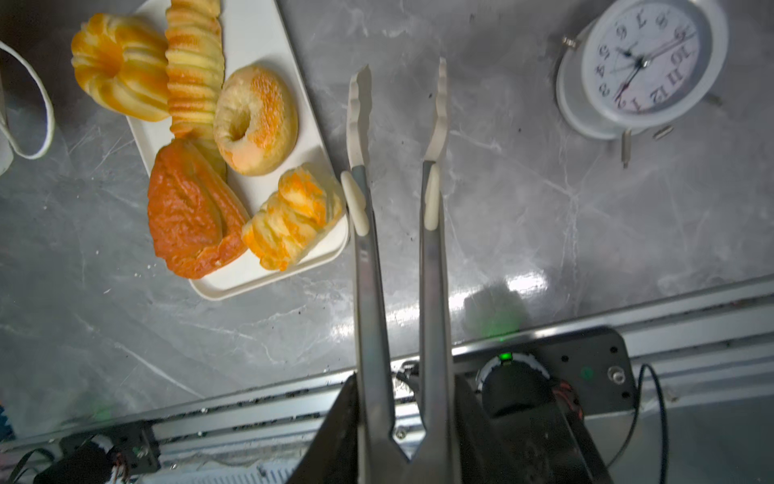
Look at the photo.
To centre the round bun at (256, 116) in a zoomed-in view, which direction should the view window pan, left or right? -> left
Suppose another picture is butted against this photo's right edge. Is the round bun nearer that shared border than the opposite edge? -> no
Should the camera swing left or right to carry the white tray at (251, 21) away from the centre of the view? -> right
